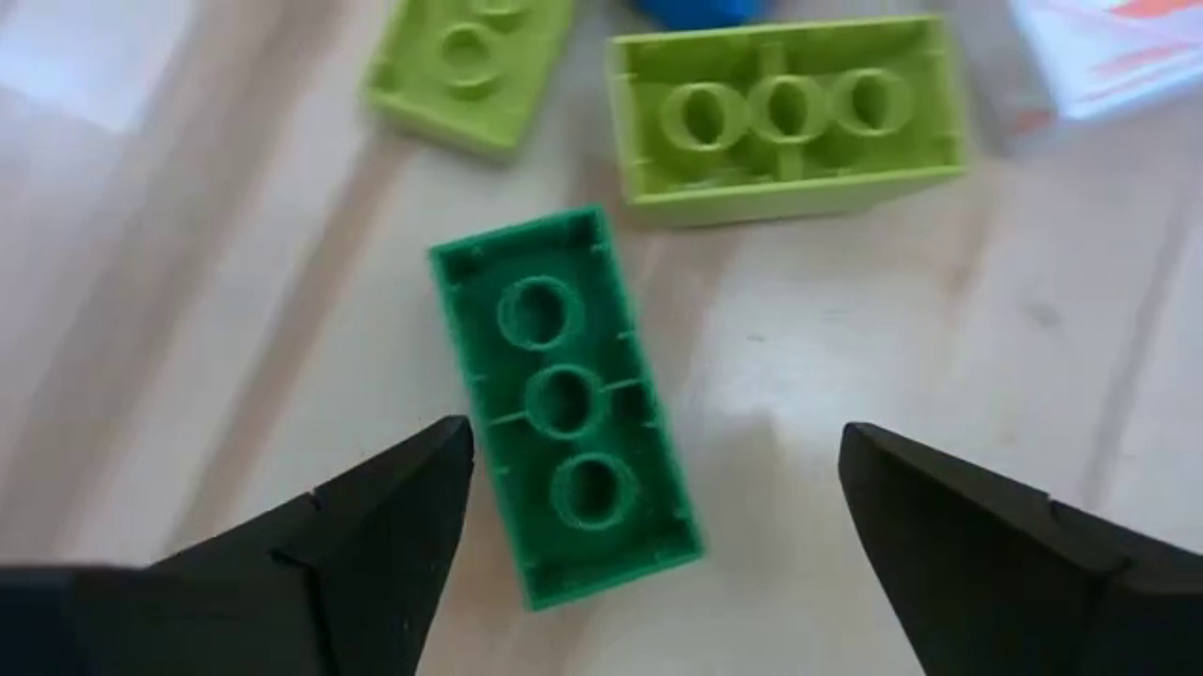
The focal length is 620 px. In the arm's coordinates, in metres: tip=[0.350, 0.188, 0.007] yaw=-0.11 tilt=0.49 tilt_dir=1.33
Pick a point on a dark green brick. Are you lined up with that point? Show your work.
Dark green brick: at (564, 404)
Going straight down, the gripper lands at: (662, 444)
Gap right in the picture ≈ -0.017 m
Gap up in the picture ≈ 0.006 m
Picture right, in the arm's axes = (cos(yaw), sin(yaw)) = (cos(-0.11), sin(-0.11)) = (0.994, -0.110)
Picture up, in the arm's axes = (-sin(yaw), cos(yaw)) = (0.110, 0.994)
Move = gap right * picture right + gap up * picture up = -0.017 * (0.994, -0.110) + 0.006 * (0.110, 0.994) = (-0.016, 0.008) m
New position = tip + move = (0.350, 0.188) + (-0.016, 0.008) = (0.334, 0.196) m
Length of the move = sqrt((-0.016)^2 + 0.008^2) = 0.018 m
Lined up (within 0.02 m)? 0.018 < 0.02, so yes
